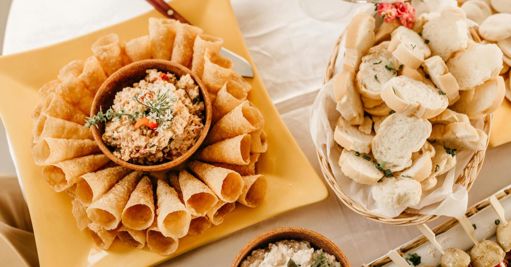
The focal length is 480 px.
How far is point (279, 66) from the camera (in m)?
0.744
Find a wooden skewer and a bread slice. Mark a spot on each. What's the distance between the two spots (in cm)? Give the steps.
Wooden skewer: pixel (430, 236), depth ≈ 60.8 cm
Bread slice: pixel (413, 98), depth ≈ 59.6 cm
Gap across the image ≈ 17.7 cm
Depth gap = 60.8 - 59.6 = 1.2 cm
Straight-line distance = √(gap across the image² + depth gap²) = √(17.7² + 1.2²) = 17.7 cm
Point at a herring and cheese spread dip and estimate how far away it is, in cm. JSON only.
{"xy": [154, 119], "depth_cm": 55.5}
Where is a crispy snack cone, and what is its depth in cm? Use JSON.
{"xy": [71, 171], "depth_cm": 56.5}
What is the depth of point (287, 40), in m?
0.754
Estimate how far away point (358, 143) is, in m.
0.612
